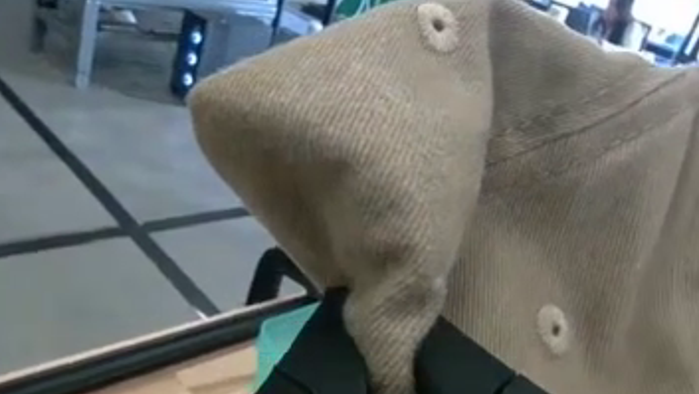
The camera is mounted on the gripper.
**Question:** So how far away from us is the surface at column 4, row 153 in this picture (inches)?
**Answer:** 95.1 inches.

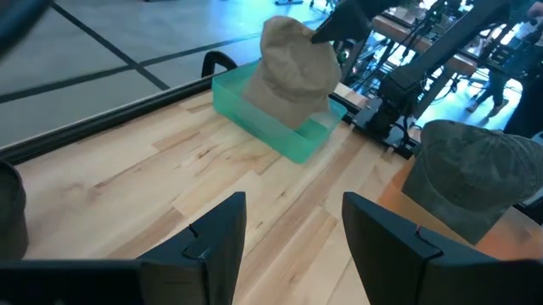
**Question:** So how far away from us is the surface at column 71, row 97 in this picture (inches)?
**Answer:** 64.4 inches.

